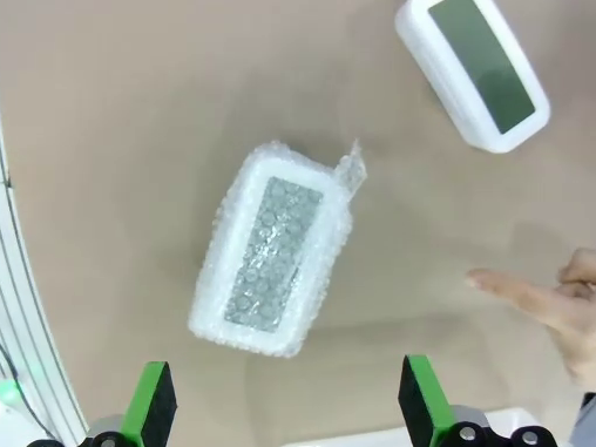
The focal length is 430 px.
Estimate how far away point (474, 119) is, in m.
0.28
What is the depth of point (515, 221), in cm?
35.1
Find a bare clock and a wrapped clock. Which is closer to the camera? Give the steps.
Bare clock: pixel (474, 60), depth ≈ 26.9 cm
Wrapped clock: pixel (271, 252), depth ≈ 29.9 cm
Comparison: 26.9 < 29.9
Answer: bare clock
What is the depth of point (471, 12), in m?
0.26
